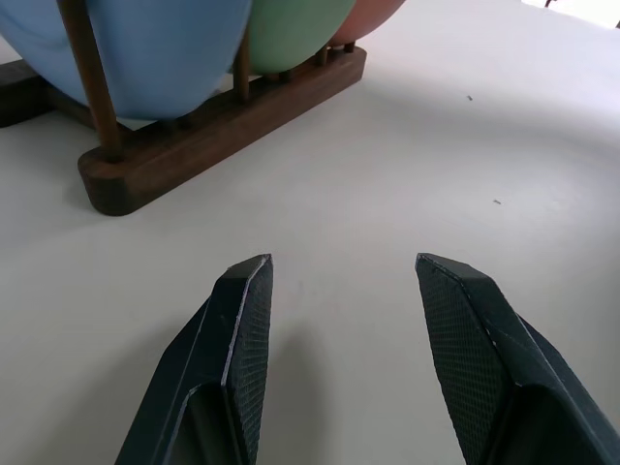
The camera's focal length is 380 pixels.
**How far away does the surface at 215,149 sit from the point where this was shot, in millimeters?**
187

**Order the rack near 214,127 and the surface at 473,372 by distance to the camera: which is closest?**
surface at 473,372

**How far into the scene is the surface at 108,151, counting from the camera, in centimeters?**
14.7

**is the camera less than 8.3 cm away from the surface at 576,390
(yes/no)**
yes

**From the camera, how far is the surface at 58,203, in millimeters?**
159

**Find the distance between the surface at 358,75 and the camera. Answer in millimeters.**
273

